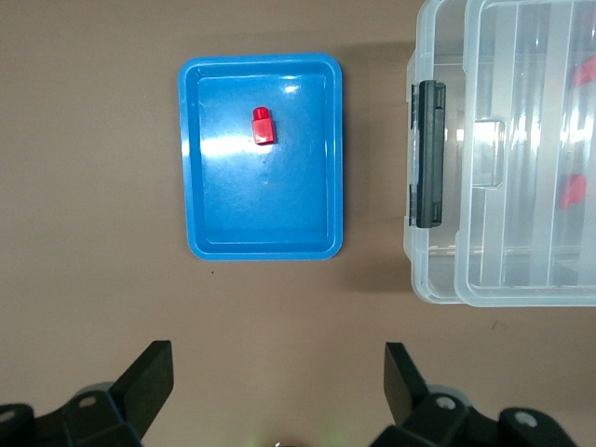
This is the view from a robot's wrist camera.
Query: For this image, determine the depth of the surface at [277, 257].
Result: 0.618 m
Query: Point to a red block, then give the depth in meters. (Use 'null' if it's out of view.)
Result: [264, 125], 0.578 m
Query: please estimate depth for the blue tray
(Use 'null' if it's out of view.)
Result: 0.609 m
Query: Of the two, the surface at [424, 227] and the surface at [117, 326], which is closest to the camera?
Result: the surface at [424, 227]
